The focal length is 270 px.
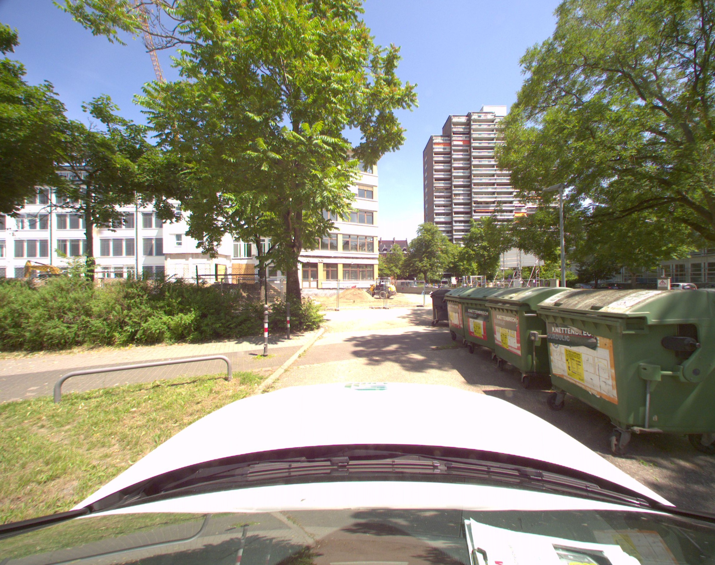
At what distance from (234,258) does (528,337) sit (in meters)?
42.9

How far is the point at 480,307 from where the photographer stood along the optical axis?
5467mm

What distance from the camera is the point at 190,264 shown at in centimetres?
3718

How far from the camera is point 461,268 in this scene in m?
61.5

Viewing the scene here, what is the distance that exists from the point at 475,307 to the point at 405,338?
8.49 feet

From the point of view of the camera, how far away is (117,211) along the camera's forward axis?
7.72 metres

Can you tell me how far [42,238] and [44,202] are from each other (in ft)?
172

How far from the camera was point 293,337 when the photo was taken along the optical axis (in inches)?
309

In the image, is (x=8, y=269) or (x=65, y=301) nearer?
(x=65, y=301)

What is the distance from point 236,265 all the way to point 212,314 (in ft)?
118

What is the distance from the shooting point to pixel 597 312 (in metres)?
2.50

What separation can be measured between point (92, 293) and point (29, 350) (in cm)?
175

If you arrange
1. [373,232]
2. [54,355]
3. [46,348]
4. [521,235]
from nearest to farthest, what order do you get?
1. [54,355]
2. [46,348]
3. [521,235]
4. [373,232]

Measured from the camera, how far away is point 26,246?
4125 cm

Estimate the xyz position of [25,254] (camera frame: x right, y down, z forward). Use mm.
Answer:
(-51995, -4060, 41276)

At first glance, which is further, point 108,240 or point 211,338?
point 108,240

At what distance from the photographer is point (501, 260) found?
31644mm

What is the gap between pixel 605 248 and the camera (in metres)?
17.1

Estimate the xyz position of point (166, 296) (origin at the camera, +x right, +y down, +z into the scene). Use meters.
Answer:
(-6.00, 0.47, 8.18)

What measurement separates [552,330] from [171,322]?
8457 millimetres

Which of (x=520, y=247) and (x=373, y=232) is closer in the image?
(x=520, y=247)

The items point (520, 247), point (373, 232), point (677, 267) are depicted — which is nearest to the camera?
point (520, 247)

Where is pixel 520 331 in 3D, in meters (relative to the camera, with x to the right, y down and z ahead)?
(2.30, 0.73, 3.90)
